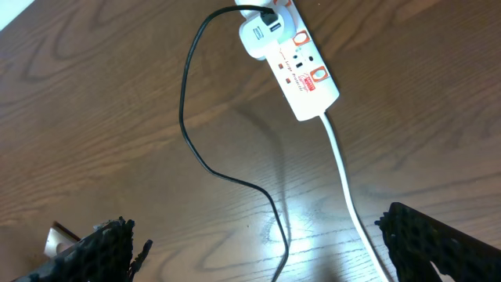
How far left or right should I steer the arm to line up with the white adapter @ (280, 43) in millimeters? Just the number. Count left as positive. -39
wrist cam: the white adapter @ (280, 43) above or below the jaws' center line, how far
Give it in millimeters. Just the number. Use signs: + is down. -49
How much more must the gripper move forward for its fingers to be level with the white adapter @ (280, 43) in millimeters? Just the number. 272
